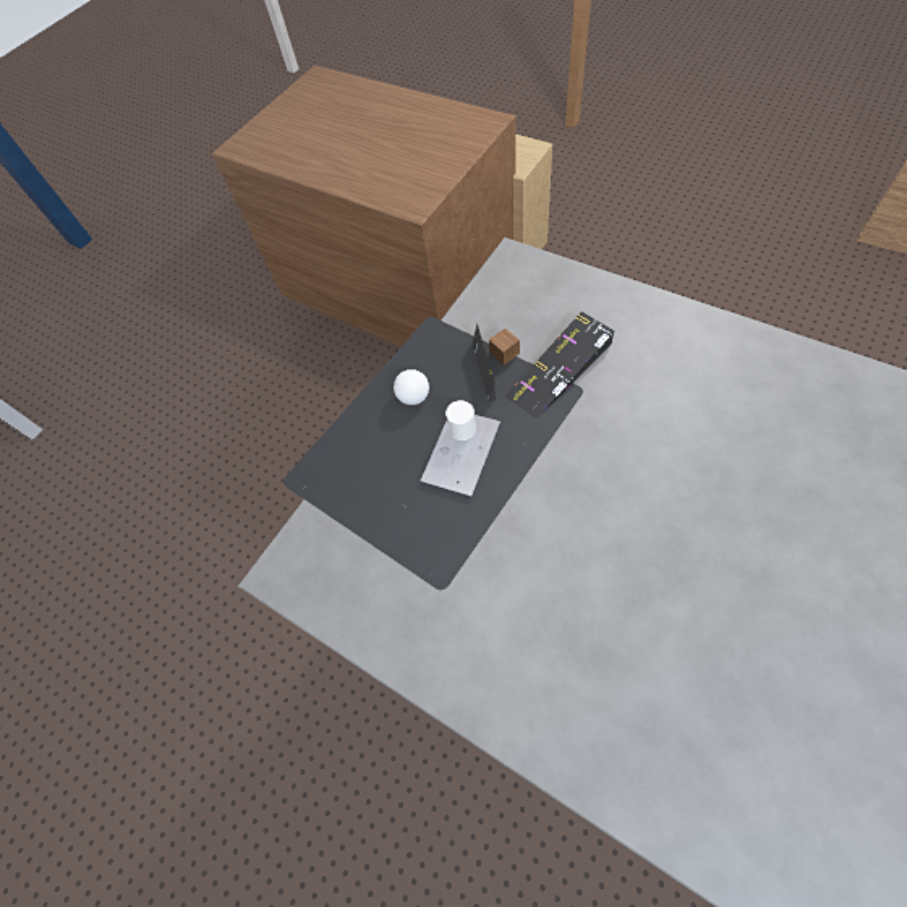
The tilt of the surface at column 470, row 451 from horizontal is 0°.
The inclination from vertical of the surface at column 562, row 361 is 80°.
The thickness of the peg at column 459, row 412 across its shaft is 41 millimetres.
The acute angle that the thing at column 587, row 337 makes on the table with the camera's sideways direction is 46°.
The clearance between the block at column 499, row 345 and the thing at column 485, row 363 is 12 millimetres.
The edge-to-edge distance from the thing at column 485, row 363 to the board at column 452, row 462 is 36 millimetres.
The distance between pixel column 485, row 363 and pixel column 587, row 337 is 174 millimetres.
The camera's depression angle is 60°.
